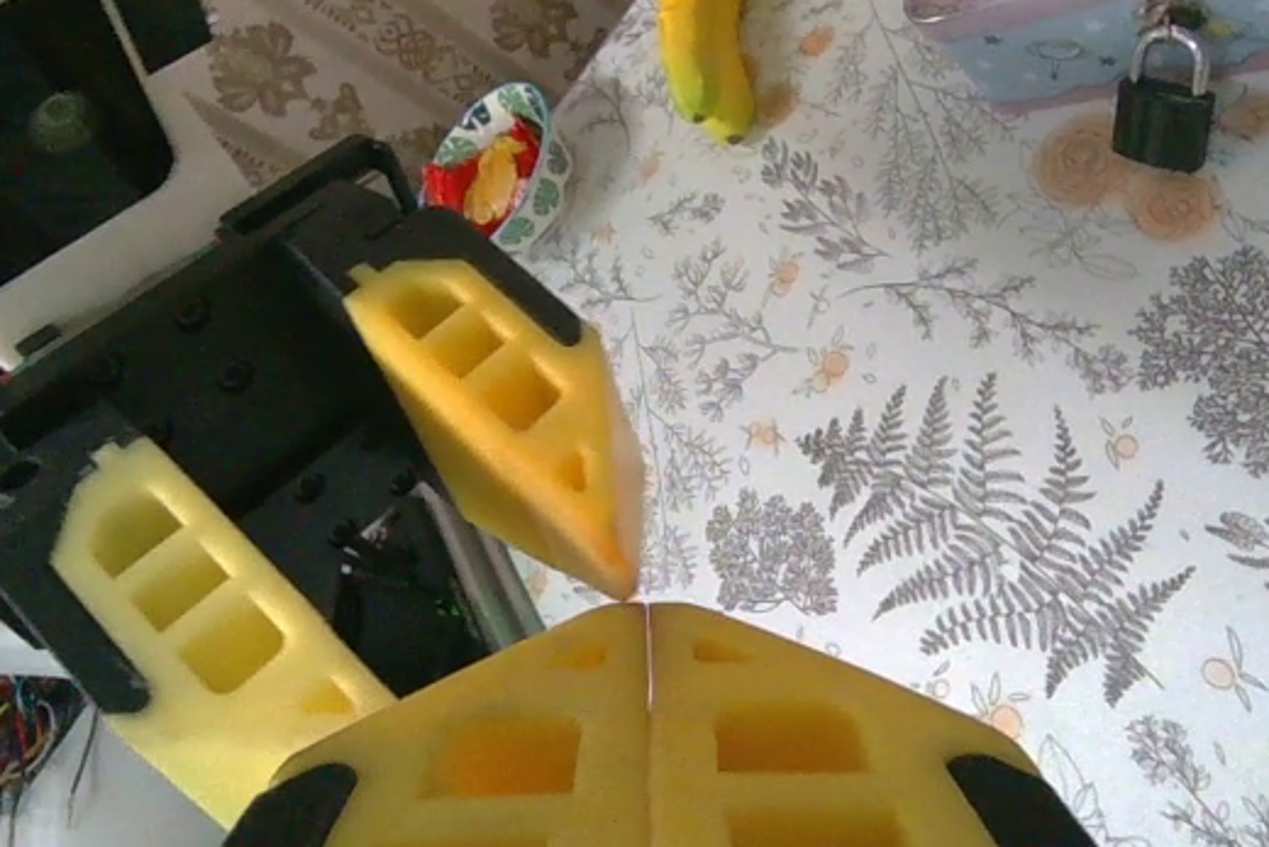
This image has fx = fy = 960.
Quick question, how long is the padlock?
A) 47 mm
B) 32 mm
A) 47 mm
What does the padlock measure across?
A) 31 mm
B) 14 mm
A) 31 mm
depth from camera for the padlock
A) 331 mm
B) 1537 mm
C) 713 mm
A) 331 mm
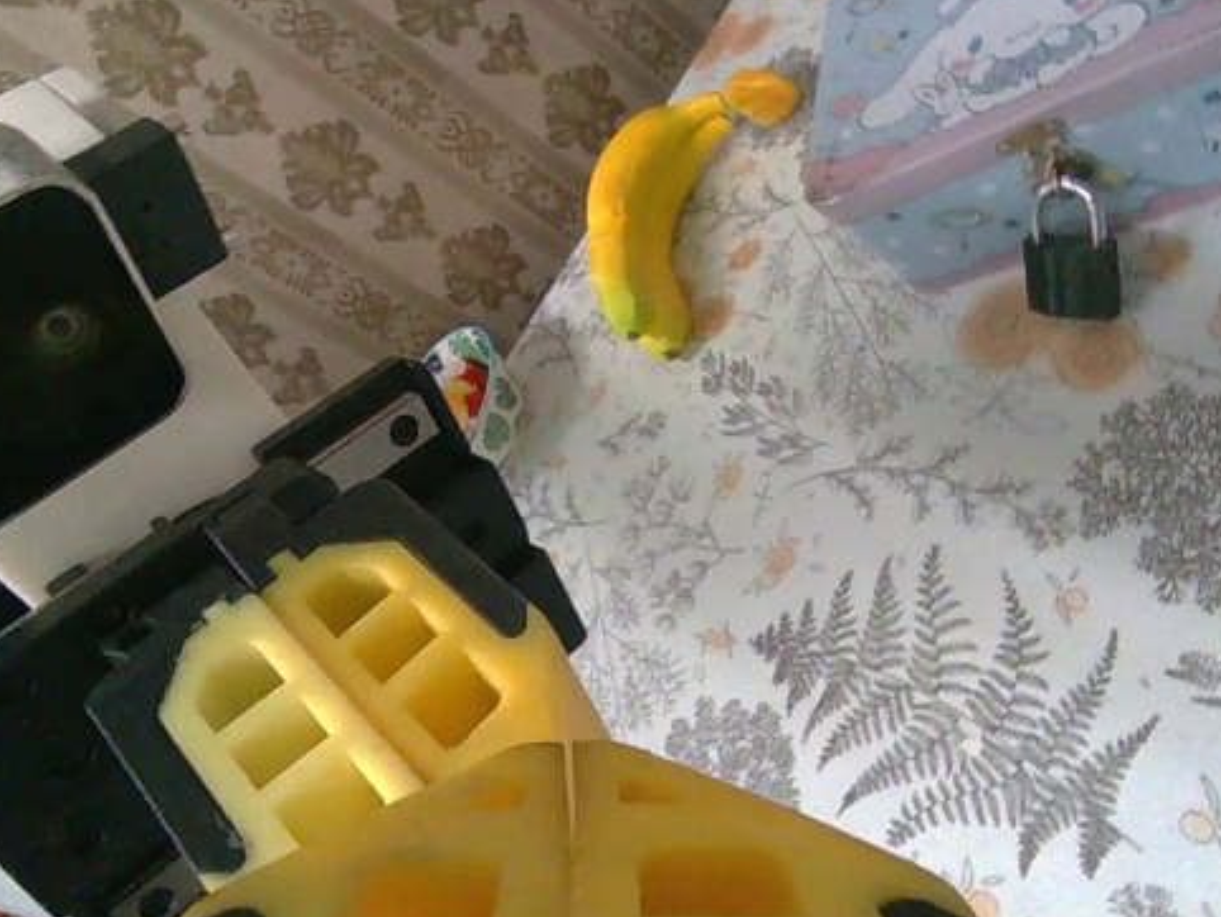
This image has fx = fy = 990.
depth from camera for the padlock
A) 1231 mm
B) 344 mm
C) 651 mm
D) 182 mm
B) 344 mm
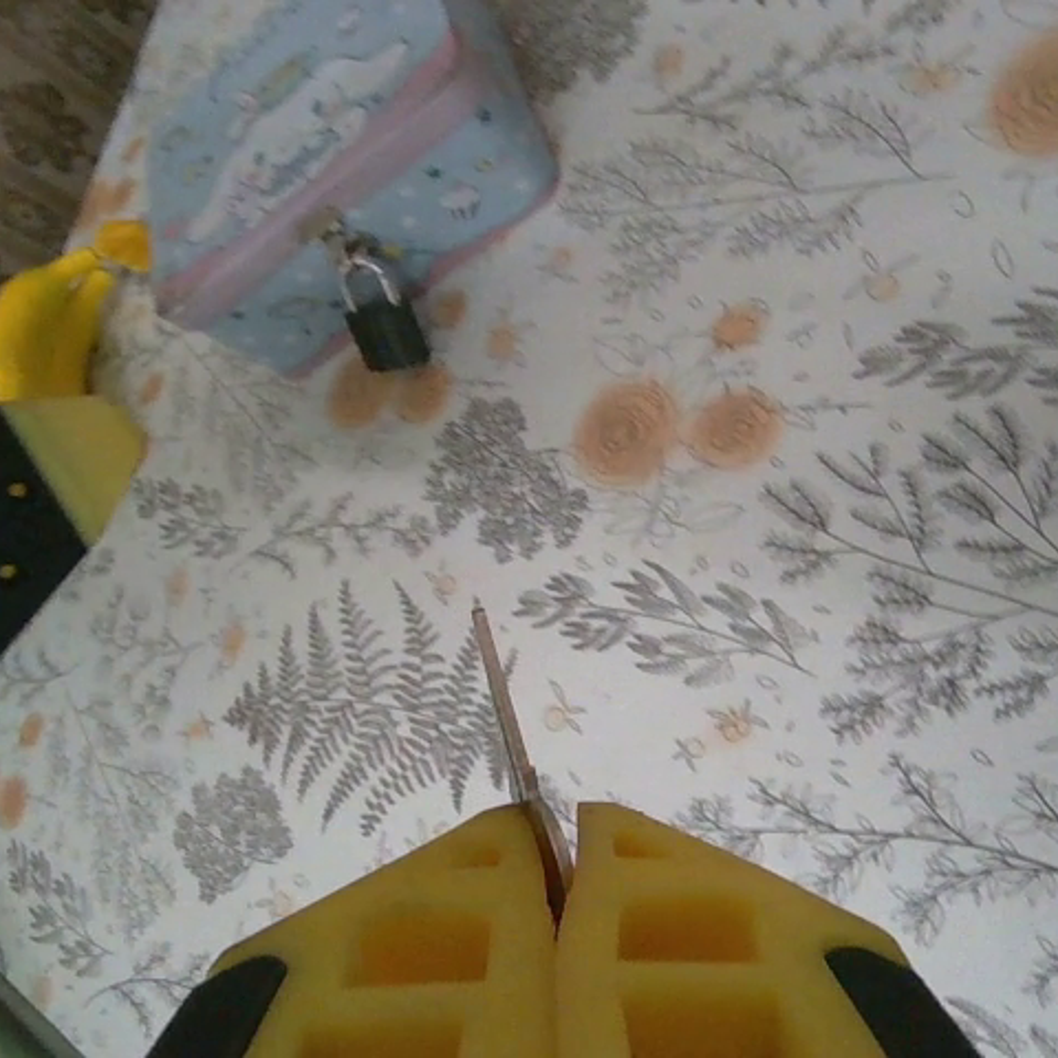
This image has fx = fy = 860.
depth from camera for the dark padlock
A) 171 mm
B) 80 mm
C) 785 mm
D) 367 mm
D) 367 mm
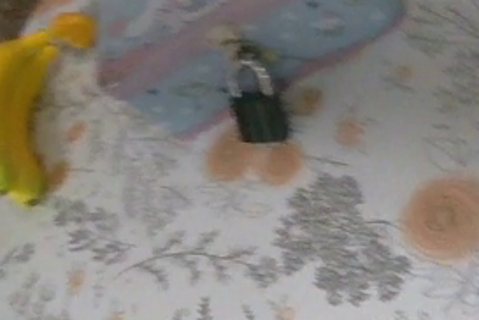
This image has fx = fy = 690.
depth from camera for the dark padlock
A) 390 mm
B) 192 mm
A) 390 mm
